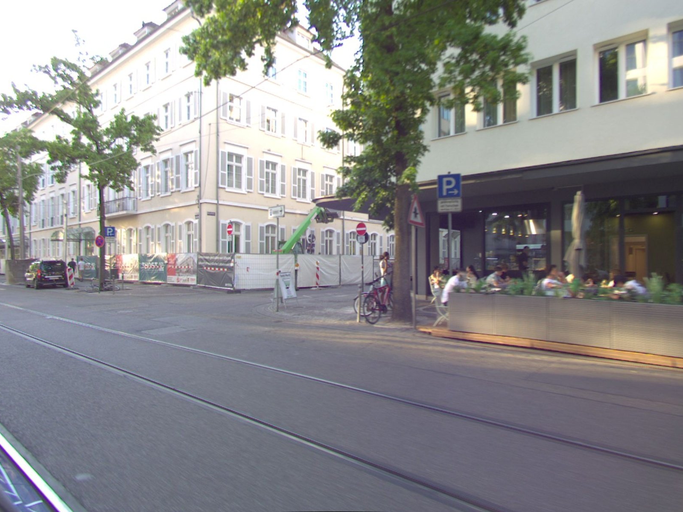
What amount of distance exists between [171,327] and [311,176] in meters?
21.8

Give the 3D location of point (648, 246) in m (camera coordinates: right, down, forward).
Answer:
(12.69, -0.37, 17.75)

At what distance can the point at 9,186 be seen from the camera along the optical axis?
3338cm

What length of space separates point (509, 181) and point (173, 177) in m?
21.2

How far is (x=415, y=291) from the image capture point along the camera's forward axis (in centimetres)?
956

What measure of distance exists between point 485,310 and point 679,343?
2.89 metres

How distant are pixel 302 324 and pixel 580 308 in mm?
6343

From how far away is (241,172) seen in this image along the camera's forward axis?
26333 millimetres

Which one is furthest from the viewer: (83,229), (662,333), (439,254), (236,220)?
(83,229)

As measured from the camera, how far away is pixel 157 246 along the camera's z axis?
27787mm

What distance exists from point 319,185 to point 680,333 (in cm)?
2672

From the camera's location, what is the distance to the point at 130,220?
30.4 meters

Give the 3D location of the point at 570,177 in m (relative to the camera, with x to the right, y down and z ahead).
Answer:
(5.81, -1.93, 10.86)

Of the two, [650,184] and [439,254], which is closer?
[650,184]

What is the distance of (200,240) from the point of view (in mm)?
24378

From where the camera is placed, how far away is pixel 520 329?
7.75 m

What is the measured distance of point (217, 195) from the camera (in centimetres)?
2477

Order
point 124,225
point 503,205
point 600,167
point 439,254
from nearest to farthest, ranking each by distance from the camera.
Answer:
1. point 600,167
2. point 503,205
3. point 439,254
4. point 124,225

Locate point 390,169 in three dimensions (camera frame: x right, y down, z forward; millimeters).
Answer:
(1291, -2211, 11188)

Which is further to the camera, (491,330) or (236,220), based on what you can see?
(236,220)

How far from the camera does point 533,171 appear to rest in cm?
1045

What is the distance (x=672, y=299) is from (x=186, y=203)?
78.4 feet

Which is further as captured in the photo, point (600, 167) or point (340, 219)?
point (340, 219)
